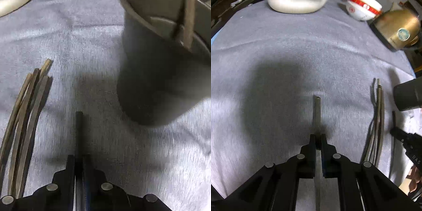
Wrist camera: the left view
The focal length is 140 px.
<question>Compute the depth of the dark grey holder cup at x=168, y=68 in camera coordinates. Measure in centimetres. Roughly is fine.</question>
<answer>About 6 cm</answer>
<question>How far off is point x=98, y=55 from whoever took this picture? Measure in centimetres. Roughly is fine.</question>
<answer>About 17 cm</answer>
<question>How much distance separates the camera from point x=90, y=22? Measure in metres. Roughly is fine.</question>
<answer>About 0.19 m</answer>
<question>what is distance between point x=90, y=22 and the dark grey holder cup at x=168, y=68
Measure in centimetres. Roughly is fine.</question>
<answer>About 18 cm</answer>
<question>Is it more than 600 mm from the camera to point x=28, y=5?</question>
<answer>No</answer>
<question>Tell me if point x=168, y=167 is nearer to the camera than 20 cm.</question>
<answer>Yes</answer>
